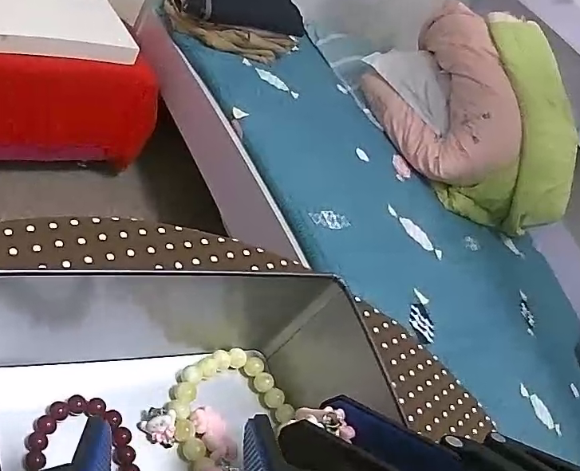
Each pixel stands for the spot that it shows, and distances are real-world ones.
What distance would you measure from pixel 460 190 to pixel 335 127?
1.340 ft

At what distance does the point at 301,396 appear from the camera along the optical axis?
219mm

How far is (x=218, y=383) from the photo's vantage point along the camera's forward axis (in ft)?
0.71

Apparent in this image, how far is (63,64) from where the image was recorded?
964 millimetres

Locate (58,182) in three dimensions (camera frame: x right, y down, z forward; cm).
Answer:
(-59.0, -15.0, 118.0)

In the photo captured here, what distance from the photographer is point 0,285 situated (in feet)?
0.40

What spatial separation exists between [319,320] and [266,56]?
1200mm

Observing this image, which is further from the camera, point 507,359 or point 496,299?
point 496,299

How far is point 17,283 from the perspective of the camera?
0.13 m

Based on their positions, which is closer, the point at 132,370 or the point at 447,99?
the point at 132,370

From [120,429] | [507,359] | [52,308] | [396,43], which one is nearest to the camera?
[52,308]

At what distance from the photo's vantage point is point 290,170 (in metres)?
0.98

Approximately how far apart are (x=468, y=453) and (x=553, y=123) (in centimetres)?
143.2

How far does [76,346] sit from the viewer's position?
0.17m

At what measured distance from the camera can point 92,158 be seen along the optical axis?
1.23m

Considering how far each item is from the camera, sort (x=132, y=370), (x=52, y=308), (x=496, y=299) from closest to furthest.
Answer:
1. (x=52, y=308)
2. (x=132, y=370)
3. (x=496, y=299)

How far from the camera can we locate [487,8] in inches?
68.34

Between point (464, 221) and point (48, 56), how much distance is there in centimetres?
115.9

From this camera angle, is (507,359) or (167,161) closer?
(507,359)

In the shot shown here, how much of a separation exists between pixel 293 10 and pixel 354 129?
36.5cm

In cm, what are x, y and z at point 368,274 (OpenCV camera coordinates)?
(14.4, 6.8, 89.9)

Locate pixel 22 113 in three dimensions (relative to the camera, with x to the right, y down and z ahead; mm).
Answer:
(-586, -298, 982)

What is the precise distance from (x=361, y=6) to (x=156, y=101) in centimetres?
92.8
